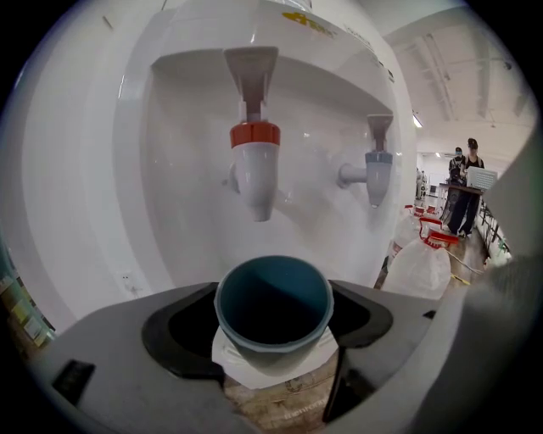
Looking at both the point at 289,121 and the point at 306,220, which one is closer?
the point at 289,121

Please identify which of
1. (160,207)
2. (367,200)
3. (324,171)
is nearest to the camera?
(160,207)

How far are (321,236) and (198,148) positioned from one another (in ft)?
0.506

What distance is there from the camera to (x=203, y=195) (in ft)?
0.328

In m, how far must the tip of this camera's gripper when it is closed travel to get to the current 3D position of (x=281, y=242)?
0.036

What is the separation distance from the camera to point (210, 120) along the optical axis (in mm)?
84

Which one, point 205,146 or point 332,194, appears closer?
point 205,146

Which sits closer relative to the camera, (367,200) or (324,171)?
(324,171)

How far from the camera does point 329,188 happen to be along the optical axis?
0.434 ft

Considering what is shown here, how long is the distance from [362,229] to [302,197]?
11.4 centimetres

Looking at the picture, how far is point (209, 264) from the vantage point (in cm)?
11.7

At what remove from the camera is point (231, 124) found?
3.55 inches

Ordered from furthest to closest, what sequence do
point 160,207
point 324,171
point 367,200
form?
point 367,200, point 324,171, point 160,207

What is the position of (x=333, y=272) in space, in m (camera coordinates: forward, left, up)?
(0.169, -0.091, -0.081)

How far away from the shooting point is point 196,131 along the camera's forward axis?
83 millimetres

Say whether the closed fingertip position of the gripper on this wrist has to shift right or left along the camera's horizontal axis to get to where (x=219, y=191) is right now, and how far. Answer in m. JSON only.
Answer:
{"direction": "left", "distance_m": 0.053}

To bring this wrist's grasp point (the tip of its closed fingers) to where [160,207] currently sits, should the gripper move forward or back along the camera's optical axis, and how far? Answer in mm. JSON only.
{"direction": "back", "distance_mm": 23}

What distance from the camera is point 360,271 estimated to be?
186 millimetres

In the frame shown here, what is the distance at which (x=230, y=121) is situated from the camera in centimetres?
8.9

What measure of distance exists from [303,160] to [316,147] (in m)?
0.022

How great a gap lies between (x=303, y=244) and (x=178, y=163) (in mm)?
146

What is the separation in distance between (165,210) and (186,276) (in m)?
0.071

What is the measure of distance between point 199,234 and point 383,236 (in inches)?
10.68

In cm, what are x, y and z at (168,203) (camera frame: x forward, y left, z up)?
(8.9, 8.6, 1.2)

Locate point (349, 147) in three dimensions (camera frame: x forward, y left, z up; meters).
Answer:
(0.125, -0.090, 0.081)

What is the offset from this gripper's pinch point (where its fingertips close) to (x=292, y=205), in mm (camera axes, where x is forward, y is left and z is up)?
(17, -13, 66)

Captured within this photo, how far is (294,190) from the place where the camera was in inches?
4.84
